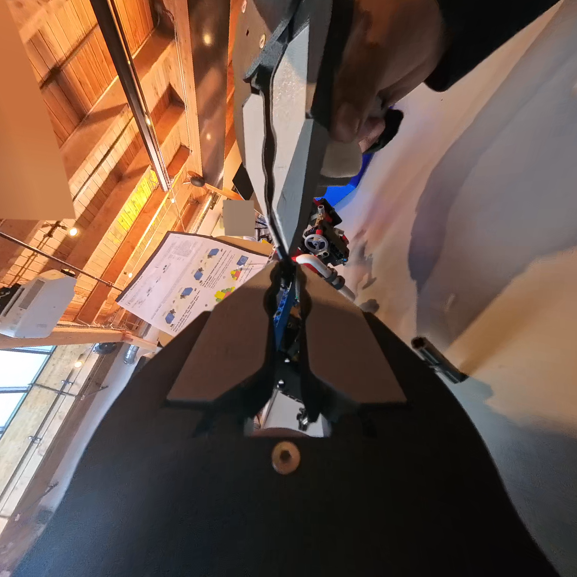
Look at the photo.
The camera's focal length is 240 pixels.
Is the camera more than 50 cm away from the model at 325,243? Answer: No
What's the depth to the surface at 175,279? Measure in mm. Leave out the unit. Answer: 682
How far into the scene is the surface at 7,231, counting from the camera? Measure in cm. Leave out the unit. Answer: 264.8
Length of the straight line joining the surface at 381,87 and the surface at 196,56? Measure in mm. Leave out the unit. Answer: 5502
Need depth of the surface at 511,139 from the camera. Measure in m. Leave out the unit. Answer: 0.157
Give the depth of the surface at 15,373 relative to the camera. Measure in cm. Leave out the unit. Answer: 476.5
